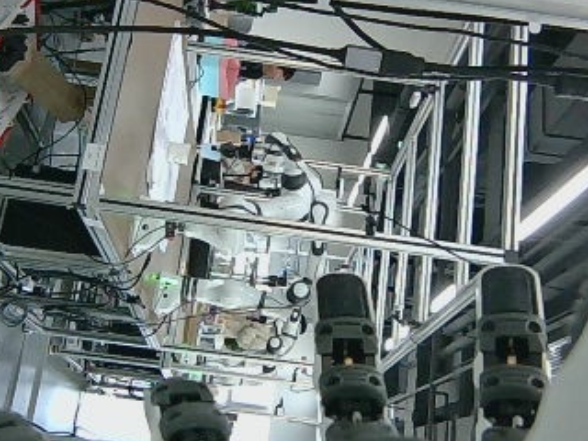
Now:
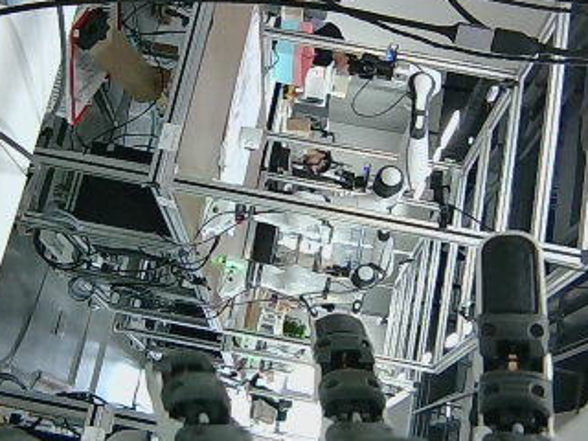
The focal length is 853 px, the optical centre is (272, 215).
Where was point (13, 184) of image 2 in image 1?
out of view
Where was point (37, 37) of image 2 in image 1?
out of view
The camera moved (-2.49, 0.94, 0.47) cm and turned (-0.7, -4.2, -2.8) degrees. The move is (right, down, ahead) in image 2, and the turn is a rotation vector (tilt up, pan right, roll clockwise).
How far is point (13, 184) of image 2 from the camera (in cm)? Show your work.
In image 1: out of view, so can't triangulate
Estimated depth ≈ 122.0 cm
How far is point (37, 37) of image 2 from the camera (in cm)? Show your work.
In image 1: out of view, so can't triangulate
Estimated depth ≈ 118.5 cm
